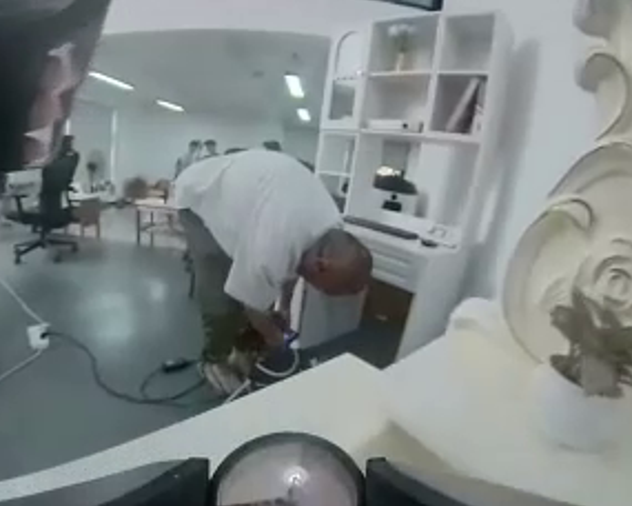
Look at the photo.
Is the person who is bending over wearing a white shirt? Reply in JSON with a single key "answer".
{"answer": "yes"}
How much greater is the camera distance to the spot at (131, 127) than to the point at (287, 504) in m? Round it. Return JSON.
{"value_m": 4.5}
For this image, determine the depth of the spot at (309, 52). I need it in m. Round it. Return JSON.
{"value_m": 3.3}
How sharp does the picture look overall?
Soft and somewhat blurry
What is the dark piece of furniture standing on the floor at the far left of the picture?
It is a black office chair.
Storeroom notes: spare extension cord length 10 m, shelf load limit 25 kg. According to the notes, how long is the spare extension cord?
10 m
